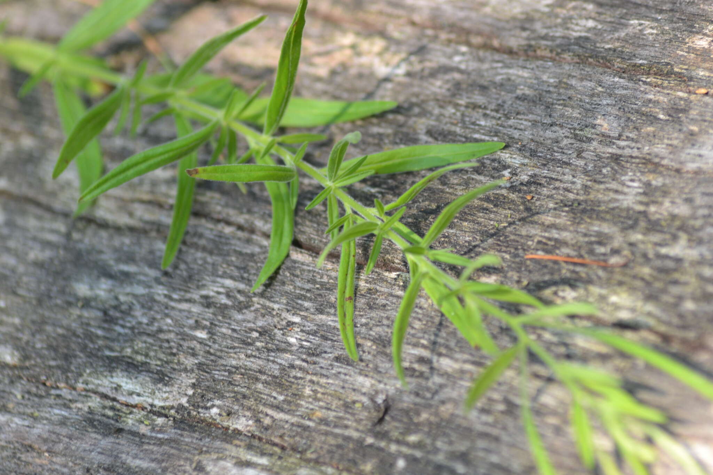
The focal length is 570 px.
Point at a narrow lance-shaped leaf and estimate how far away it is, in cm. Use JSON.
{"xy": [425, 156], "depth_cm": 12.3}
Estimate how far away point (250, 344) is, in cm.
12.1
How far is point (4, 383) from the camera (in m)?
0.127
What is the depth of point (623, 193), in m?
0.113
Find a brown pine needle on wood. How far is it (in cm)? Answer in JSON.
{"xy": [574, 260], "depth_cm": 10.8}
